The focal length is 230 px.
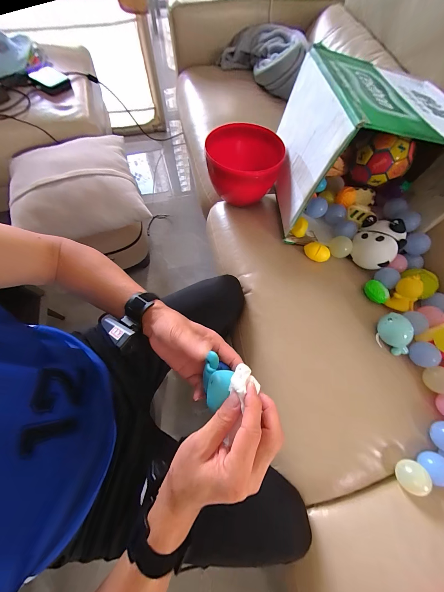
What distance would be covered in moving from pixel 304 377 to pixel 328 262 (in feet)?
0.95

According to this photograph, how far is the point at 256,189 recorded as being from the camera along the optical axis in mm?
593

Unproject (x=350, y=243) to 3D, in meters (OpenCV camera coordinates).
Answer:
(0.319, -0.131, 0.569)

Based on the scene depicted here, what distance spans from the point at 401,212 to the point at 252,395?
0.65 metres

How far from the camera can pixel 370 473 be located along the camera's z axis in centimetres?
46.0

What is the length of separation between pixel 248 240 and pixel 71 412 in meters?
0.51

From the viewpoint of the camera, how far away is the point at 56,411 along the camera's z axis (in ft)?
0.97

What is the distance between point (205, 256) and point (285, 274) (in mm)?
631

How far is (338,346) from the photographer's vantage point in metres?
0.55

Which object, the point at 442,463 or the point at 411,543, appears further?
the point at 442,463

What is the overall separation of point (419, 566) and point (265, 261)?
0.59 metres

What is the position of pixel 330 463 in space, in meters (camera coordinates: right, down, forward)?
(0.210, 0.323, 0.457)

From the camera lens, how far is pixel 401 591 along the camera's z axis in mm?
378

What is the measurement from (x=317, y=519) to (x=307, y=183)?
2.144 feet

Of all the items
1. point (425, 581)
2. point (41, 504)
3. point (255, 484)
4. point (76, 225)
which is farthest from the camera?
point (76, 225)

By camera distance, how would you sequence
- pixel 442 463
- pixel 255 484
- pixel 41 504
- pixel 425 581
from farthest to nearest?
pixel 442 463, pixel 425 581, pixel 41 504, pixel 255 484

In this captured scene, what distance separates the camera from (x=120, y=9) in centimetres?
95.6

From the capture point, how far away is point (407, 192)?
0.60 m

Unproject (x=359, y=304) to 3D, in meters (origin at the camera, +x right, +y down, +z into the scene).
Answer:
(0.342, 0.019, 0.575)

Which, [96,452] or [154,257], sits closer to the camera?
[96,452]

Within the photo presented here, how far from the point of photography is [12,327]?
29.7 centimetres

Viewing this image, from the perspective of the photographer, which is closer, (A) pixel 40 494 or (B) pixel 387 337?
(A) pixel 40 494

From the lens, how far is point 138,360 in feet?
1.74
